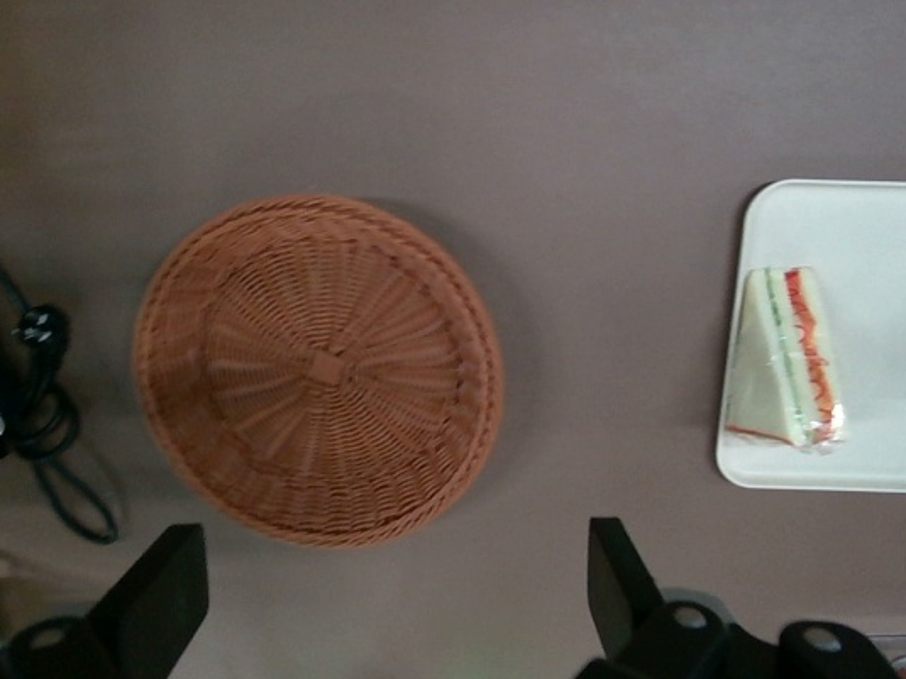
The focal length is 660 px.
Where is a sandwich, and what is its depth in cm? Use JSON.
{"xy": [788, 363], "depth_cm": 52.0}
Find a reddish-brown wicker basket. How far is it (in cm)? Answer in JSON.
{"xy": [319, 373], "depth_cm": 55.7}
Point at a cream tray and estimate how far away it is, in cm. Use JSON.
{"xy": [884, 236], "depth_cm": 52.0}
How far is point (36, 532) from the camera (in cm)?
62.3
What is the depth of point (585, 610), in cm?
62.2
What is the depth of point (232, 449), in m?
0.567
